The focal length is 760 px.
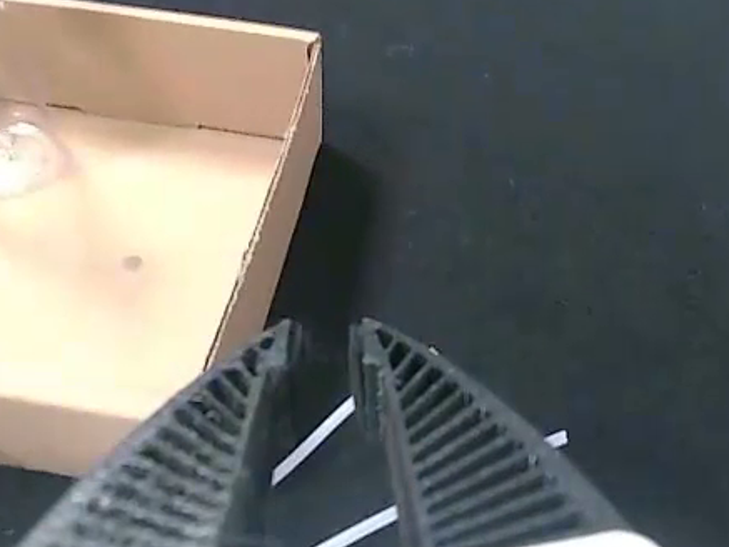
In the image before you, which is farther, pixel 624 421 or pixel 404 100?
pixel 404 100

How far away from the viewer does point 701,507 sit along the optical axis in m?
0.217

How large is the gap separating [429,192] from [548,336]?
0.070 meters

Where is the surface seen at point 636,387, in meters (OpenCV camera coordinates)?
(0.084, 0.035, 0.237)

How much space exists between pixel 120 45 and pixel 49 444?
0.489 feet

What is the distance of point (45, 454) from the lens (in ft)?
0.673

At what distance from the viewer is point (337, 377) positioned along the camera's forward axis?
0.237m

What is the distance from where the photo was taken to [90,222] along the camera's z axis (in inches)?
10.54

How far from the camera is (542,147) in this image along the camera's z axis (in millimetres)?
294

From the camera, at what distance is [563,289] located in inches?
10.11

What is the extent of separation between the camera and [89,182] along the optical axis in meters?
0.278

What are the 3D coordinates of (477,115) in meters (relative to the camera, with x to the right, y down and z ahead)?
(0.046, -0.064, 0.303)

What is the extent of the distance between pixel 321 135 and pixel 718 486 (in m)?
0.178

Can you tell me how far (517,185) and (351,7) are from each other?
12.7 cm

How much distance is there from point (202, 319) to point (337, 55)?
0.139m

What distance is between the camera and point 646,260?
0.264 metres

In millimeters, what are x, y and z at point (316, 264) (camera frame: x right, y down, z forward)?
(-17, -3, 262)

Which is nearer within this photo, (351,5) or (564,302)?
(564,302)

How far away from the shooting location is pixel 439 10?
34.3 cm

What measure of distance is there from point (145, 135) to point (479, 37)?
151 millimetres
